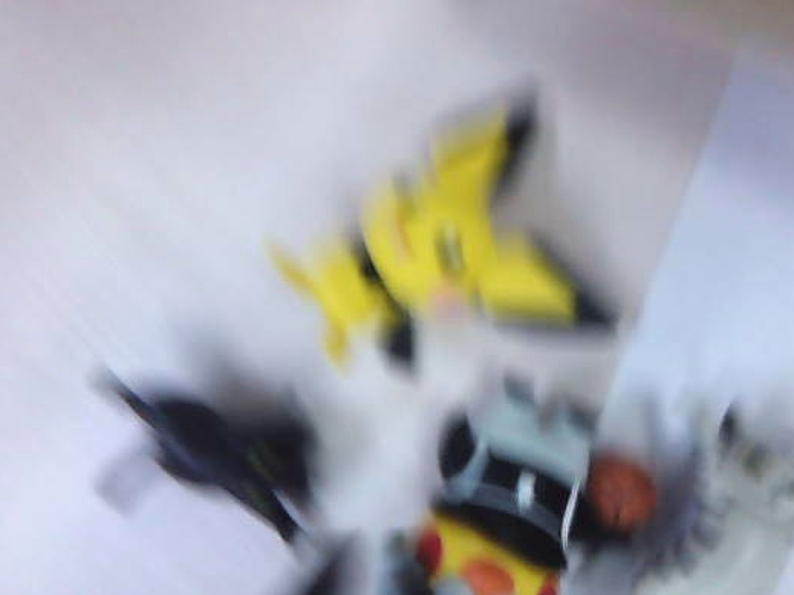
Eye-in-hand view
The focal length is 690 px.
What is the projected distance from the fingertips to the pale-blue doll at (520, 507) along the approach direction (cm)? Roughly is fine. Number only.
3

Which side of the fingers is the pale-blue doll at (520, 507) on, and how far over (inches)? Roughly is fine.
right 1

